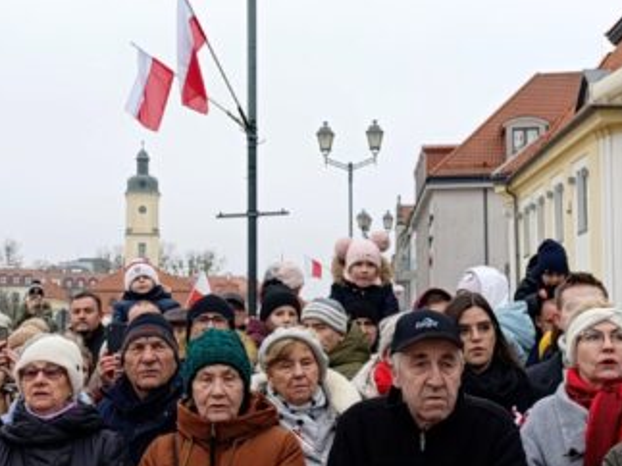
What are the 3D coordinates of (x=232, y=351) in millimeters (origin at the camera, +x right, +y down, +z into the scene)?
(-307, 459, 4141)

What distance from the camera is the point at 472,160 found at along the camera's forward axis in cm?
5091

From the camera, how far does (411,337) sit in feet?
12.4

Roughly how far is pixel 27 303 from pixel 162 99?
3.97 m

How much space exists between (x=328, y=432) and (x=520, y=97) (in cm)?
4918

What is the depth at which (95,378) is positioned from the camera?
20.2 feet

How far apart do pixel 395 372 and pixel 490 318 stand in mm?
1646

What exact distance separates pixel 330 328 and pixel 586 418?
2665 mm

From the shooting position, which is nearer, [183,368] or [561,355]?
[183,368]

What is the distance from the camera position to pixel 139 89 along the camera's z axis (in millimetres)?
13053

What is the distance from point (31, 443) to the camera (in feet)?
13.7

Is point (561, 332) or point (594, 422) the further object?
point (561, 332)

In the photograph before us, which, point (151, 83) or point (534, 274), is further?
point (151, 83)

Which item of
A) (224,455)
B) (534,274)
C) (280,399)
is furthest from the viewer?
(534,274)

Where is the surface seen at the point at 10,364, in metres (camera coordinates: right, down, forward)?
(-1.80, 0.79, 6.32)

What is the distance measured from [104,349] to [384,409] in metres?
3.25

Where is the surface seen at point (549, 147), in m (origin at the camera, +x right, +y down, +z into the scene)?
(6.37, -2.30, 29.29)

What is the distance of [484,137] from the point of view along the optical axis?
52.5m

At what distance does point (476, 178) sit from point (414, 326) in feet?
153

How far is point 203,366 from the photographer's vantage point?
4.13 m

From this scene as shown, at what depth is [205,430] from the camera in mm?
4032

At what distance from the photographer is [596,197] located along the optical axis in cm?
2472

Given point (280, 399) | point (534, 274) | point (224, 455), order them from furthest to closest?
point (534, 274) → point (280, 399) → point (224, 455)
